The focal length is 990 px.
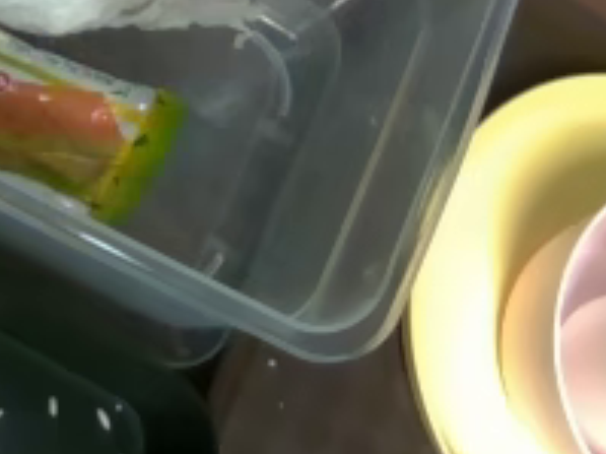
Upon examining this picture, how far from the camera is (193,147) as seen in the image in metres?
0.334

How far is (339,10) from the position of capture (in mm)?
336

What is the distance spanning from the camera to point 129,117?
0.306 metres

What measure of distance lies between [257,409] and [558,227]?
13.6 cm

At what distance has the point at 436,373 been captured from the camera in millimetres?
356

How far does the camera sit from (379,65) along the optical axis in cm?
31.3

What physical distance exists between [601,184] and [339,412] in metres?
0.137

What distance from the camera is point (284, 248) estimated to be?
0.308m

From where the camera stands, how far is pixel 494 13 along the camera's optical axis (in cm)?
27.0

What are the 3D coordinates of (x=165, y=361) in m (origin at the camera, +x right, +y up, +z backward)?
(-0.044, -0.042, -0.312)

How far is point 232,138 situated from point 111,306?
74 mm

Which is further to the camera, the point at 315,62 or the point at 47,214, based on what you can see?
the point at 315,62

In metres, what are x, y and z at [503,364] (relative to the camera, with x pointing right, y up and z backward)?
(0.066, -0.047, -0.362)

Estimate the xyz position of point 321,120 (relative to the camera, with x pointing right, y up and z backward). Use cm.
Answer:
(0.4, 3.6, -33.9)

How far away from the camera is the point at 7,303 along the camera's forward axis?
0.973ft

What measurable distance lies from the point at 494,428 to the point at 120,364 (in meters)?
0.136

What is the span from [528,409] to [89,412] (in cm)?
14.5

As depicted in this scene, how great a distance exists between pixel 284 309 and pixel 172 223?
0.066m

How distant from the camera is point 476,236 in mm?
372
